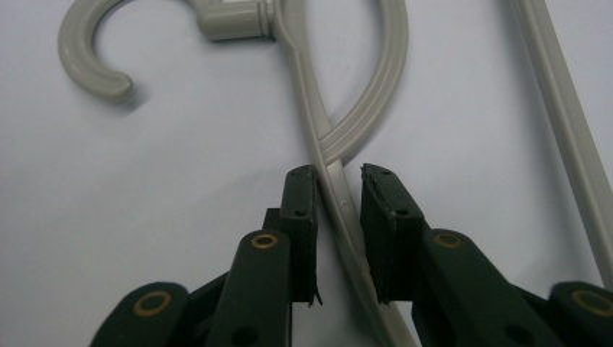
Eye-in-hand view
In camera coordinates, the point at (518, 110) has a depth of 12.0 cm.
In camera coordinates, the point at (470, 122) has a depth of 11.9 cm.
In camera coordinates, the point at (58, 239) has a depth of 10.6 cm.
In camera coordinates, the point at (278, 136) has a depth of 11.7 cm.
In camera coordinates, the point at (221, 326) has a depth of 4.8 cm.
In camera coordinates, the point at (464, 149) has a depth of 11.6 cm.
